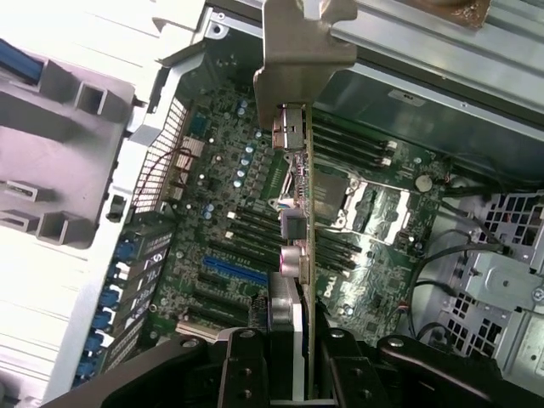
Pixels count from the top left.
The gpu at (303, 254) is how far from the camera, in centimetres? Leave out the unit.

13

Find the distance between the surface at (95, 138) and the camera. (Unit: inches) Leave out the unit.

16

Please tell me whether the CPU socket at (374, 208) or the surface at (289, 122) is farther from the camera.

CPU socket at (374, 208)

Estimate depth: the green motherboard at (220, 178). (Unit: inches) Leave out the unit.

15

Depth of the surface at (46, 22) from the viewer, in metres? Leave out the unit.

0.40

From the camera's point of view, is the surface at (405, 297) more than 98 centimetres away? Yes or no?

No

